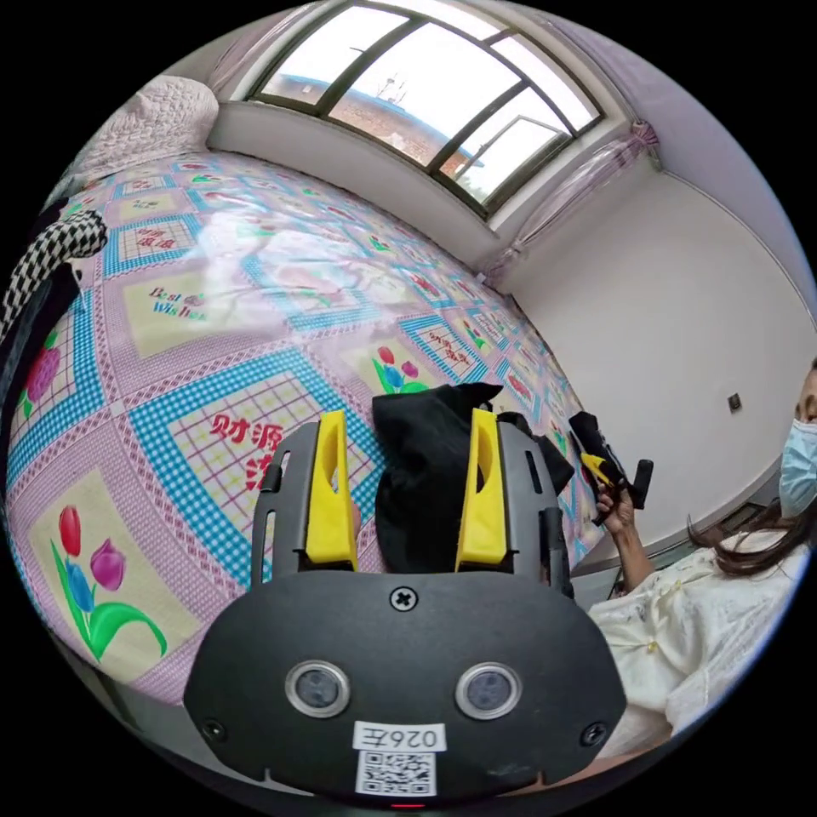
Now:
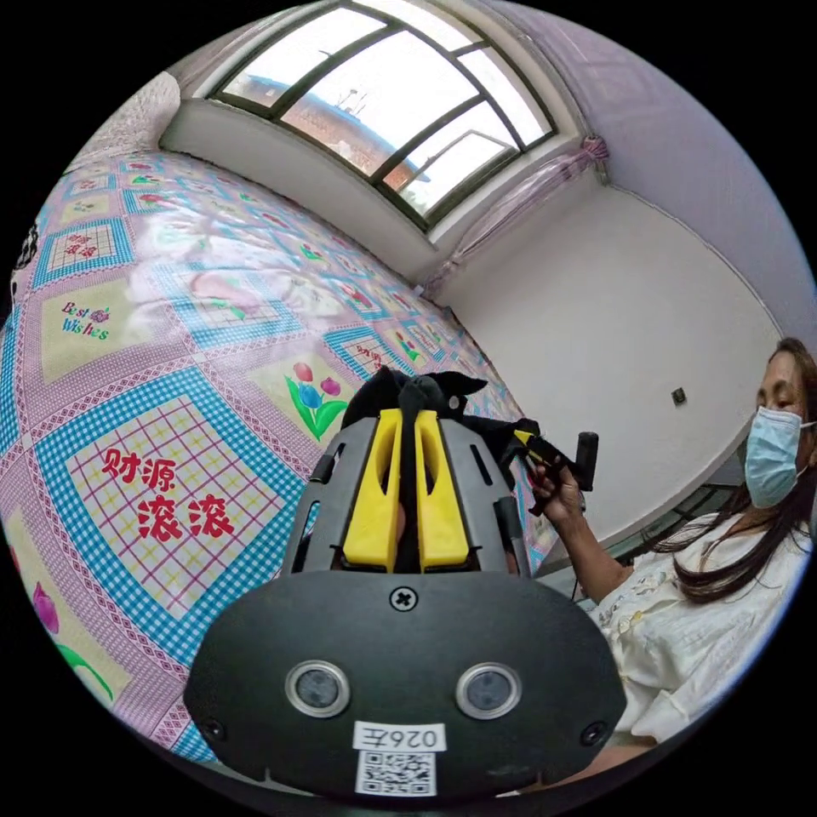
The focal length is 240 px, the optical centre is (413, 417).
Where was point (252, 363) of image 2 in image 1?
[343, 346]
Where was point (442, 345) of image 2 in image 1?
[505, 333]
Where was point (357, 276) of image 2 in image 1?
[422, 265]
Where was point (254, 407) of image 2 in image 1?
[348, 383]
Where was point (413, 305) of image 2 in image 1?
[476, 293]
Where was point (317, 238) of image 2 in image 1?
[382, 229]
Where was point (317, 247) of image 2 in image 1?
[384, 238]
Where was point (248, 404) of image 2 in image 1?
[343, 381]
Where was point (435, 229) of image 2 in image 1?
[495, 216]
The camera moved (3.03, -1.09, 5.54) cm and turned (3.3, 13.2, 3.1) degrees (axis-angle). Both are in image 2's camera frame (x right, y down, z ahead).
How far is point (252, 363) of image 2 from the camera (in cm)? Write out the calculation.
Same point in image 1: (343, 346)
Lens distortion: too large to triangulate
Estimated depth ≈ 33.2 cm
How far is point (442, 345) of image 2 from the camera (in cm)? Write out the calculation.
Same point in image 1: (505, 333)
Lens distortion: small
Corrected for the turn = (505, 333) rotated by (-3.3, -13.2, -3.1) degrees = (441, 349)
Parallax in y = 349 - 345 = 4 px, too small to triangulate
Estimated depth ≈ 128.9 cm
